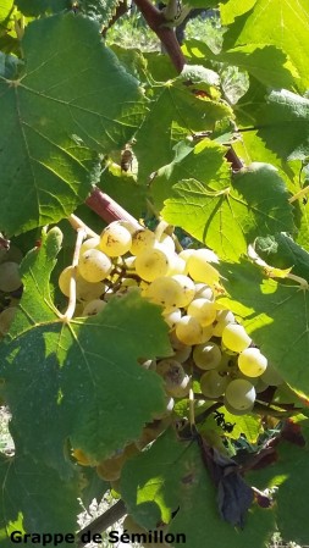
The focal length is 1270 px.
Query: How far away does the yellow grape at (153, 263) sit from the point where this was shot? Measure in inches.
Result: Roughly 22.9 in from the viewpoint.
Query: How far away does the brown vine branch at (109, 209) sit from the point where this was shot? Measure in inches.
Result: Roughly 24.6 in from the viewpoint.
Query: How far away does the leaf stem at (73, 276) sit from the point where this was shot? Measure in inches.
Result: Roughly 23.2 in from the viewpoint.
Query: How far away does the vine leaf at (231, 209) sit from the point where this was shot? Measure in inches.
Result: Roughly 24.2 in from the viewpoint.
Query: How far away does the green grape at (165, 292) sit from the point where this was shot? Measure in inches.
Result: Roughly 22.8 in from the viewpoint.
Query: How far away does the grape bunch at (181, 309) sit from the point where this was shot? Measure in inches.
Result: Roughly 23.7 in from the viewpoint.
